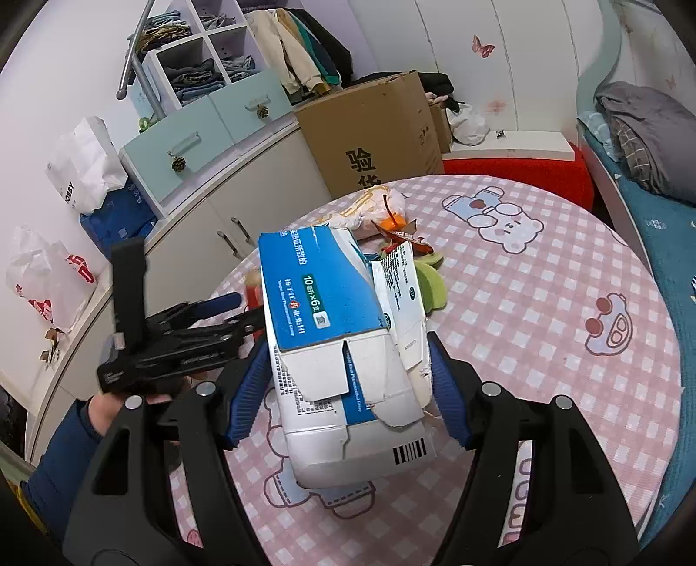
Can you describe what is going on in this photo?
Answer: A black gripper holds a torn carton over a table in a cluttered room, while a second gripper device is held in someone's hand at the left. Behind the table are cabinets, shelves of clothes, plastic bags and cardboard packaging, with a bed at the right.
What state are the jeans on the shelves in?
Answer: Folded and stacked
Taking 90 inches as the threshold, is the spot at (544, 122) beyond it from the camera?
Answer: no
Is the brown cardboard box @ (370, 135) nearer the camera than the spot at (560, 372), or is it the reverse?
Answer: the spot at (560, 372)
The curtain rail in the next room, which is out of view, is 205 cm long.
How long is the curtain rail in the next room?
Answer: 205 cm
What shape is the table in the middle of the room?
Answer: The table has a rounded top.
